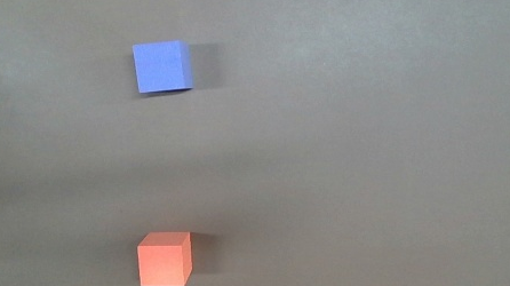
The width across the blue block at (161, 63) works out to 71 mm.
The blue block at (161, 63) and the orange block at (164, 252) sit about 253 mm from each other.
